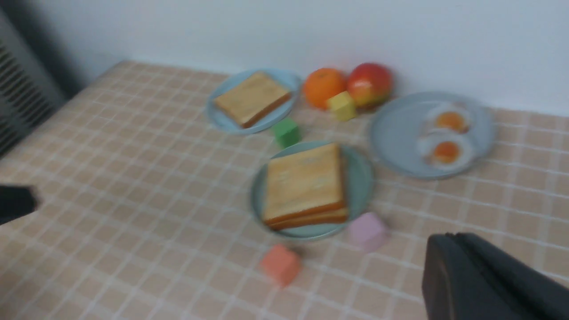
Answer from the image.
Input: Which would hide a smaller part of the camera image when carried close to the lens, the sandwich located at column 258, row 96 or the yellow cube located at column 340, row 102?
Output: the yellow cube
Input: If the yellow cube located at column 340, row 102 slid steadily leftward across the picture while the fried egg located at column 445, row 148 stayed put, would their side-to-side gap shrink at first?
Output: no
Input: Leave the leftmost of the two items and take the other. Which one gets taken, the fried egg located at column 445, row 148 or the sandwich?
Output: the fried egg
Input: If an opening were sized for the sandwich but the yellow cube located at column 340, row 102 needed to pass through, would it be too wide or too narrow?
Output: too wide
